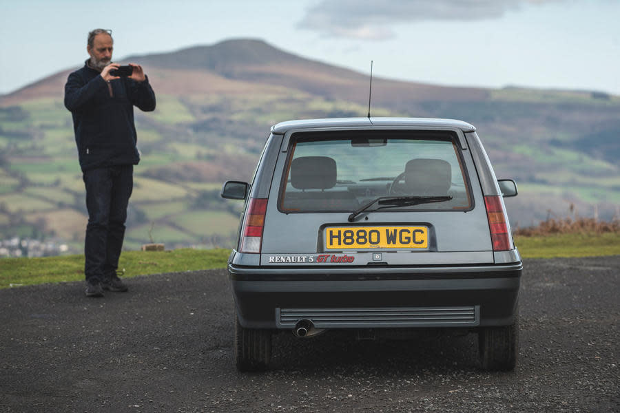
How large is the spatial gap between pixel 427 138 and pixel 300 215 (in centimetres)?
109

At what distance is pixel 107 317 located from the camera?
47.6ft

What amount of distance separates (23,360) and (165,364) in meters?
1.06

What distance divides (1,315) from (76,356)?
3.70 m

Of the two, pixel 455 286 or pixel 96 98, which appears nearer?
pixel 455 286

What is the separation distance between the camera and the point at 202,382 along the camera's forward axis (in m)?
9.73

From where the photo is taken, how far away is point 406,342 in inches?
490

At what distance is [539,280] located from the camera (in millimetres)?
19953

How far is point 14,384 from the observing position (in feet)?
31.5

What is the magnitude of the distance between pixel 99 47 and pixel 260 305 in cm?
779

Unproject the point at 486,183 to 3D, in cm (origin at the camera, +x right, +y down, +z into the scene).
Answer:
(109, -14, 954)

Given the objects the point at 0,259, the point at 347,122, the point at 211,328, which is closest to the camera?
the point at 347,122

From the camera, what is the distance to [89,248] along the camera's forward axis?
1634cm

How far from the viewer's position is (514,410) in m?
8.12

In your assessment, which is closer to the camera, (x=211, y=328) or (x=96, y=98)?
(x=211, y=328)

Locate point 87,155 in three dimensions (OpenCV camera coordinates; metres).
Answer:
(-2.34, -0.53, 16.28)

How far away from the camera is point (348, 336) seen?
9609mm

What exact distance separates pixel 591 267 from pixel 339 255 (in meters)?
14.2

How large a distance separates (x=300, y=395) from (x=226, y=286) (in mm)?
10126

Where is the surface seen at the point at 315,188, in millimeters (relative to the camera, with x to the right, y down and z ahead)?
(33, -111, 9719)

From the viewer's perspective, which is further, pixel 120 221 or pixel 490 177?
pixel 120 221

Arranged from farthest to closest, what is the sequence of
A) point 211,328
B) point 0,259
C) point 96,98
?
point 0,259 > point 96,98 > point 211,328

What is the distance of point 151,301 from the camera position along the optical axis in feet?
54.2
